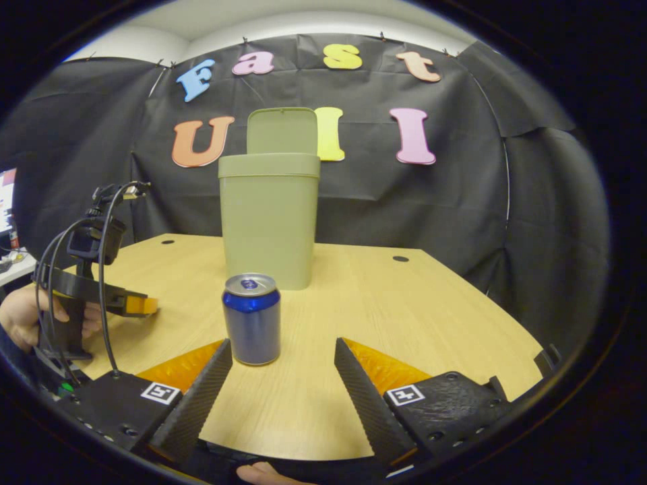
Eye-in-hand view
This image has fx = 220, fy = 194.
Find the distance between point x=408, y=181 and point x=346, y=250. Answer in inches. Format: JSON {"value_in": 15.5}
Find the distance between the can at x=251, y=317 and the bin at x=268, y=222. Answer in inches. Format: JSON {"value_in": 9.2}
Find the distance between point x=166, y=365 and point x=120, y=178. Answer in inches. Format: JSON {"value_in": 44.8}
Find the distance between point x=168, y=299 and point x=391, y=172. Answer in inches. Format: JSON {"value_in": 33.2}
please estimate depth for the can at x=251, y=317
Answer in inches. Format: JSON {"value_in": 7.7}
What's the distance from my viewpoint to the bin at x=268, y=222? Answer in inches. Format: JSON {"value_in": 15.3}
